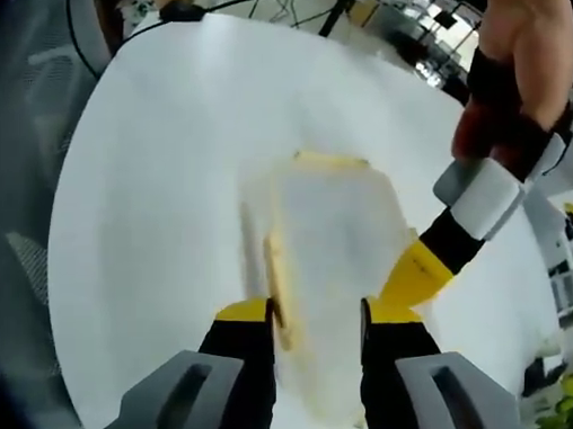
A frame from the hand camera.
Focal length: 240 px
Seen from the camera, the side latch at [276, 283] lies at a depth of 0.187 m.
Looking through the camera, the container at [336, 249] is about 0.220 m away.
Going straight from the side latch at [276, 283] to pixel [391, 127] covers 0.331 m.
Of pixel [391, 127] and pixel [466, 59], the camera is farther from pixel [466, 59].
In this image, pixel [364, 171] is behind pixel [487, 166] by roughly 0.213 m.
In camera coordinates, pixel [156, 334] has a depth of 0.137 m.
Compared with pixel [142, 273], pixel [249, 207] is farther from the lens by 0.056 m.
